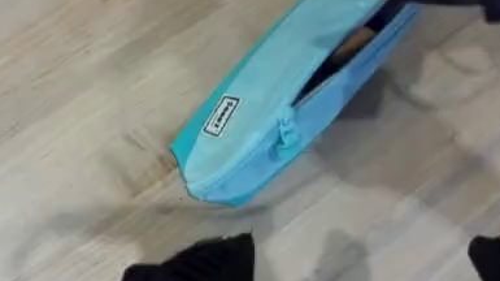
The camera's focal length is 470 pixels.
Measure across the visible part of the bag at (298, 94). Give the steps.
Actual span ≈ 8.3 cm
Endpoints: (251, 50), (329, 123)
Span in pixels = √((329 - 251)² + (123 - 50)²) = 107 px
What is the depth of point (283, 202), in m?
0.402
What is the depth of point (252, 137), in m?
0.319
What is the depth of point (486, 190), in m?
0.441
